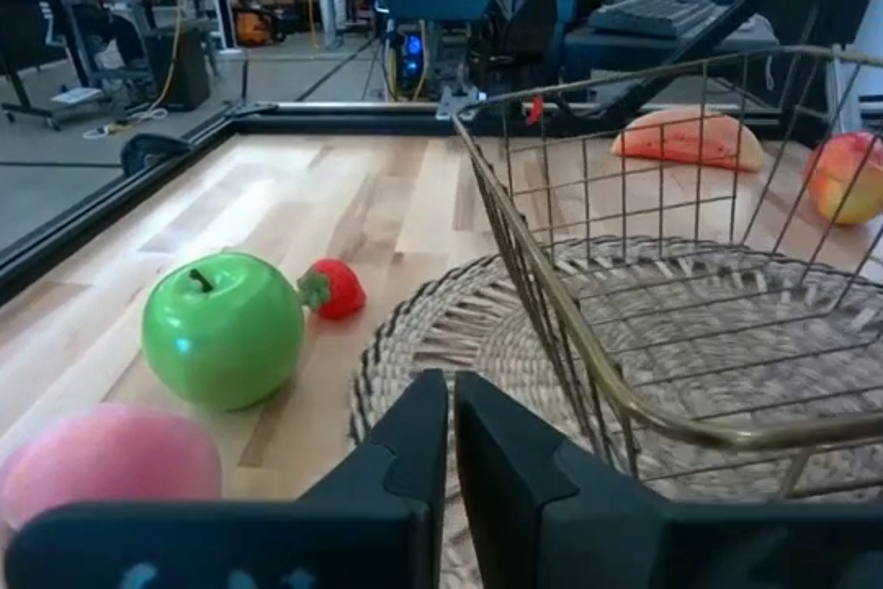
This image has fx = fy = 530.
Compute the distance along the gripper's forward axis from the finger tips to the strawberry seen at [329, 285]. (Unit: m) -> 0.203 metres.
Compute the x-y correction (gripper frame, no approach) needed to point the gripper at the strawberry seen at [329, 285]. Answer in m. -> Left by 0.054 metres, down by 0.045 metres.
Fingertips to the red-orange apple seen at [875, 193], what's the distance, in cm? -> 44.0 centimetres.
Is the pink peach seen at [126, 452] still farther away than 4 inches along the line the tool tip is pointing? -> No.
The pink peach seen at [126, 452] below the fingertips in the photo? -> Yes.
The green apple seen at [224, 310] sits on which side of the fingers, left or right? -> Left.
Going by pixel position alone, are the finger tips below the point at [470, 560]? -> No.
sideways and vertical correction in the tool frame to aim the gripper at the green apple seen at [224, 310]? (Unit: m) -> Left by 0.089 metres, down by 0.029 metres.
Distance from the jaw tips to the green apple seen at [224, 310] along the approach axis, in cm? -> 12.2 centimetres.
